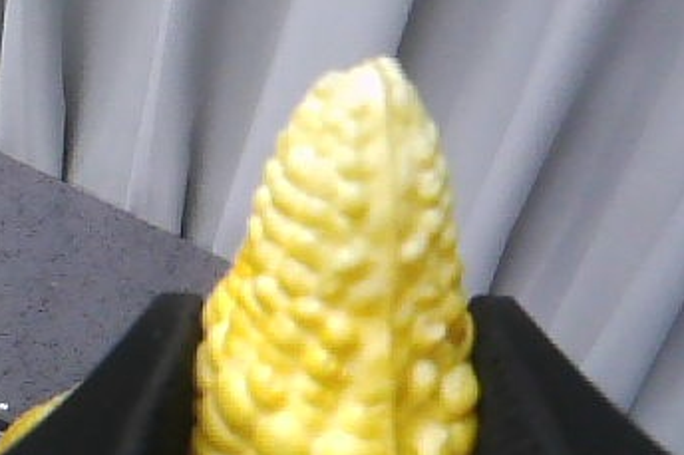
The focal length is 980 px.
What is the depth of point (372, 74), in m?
0.10
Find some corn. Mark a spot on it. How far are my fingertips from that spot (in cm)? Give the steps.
Where the fingertips would meet: pixel (340, 367), depth ≈ 12.0 cm
Corn: pixel (335, 380), depth ≈ 9.9 cm
Forward = object depth − fingertip depth = 9.9 − 12.0 = -2.1 cm
Right of the fingertips ≈ -0.1 cm
Down from the fingertips ≈ -0.4 cm
Distance = √(forward² + right² + down²) = √((-2.1)² + (-0.1)² + (-0.4)²) = 2.1 cm
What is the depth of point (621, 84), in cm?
64.4
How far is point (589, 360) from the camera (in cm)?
71.6
